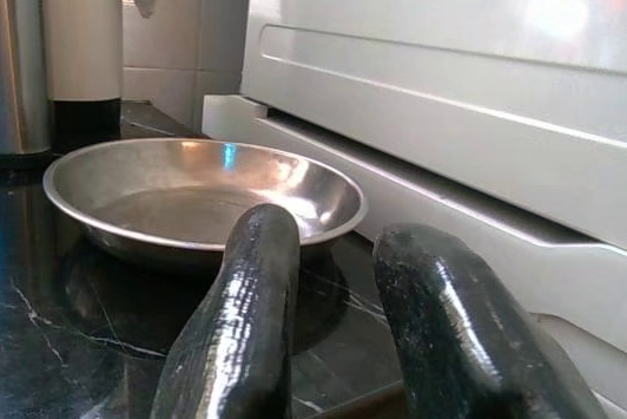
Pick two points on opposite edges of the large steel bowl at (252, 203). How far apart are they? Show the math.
Physical span ~ 16.7 cm
Opposite edges: (52, 203), (365, 203)
Span in the image = 365 - 52 = 313 px
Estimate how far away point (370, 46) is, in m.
0.378
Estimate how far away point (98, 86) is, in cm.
48.7
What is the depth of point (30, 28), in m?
0.339
